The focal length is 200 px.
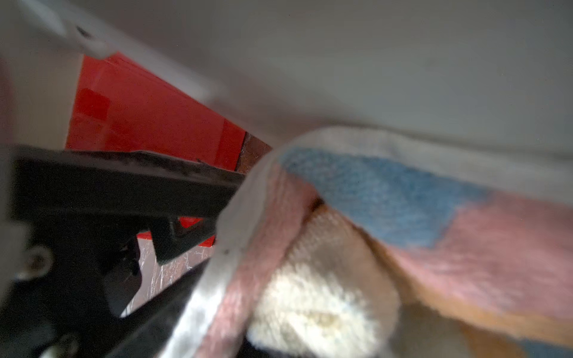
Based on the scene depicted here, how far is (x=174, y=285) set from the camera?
6.5 centimetres

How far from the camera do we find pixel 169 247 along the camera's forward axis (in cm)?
12.6

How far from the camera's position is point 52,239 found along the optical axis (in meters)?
0.05

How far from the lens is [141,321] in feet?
0.19

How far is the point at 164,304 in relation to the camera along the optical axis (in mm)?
61

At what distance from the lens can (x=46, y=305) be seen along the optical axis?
0.05m

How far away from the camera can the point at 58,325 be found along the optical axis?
2.07 inches
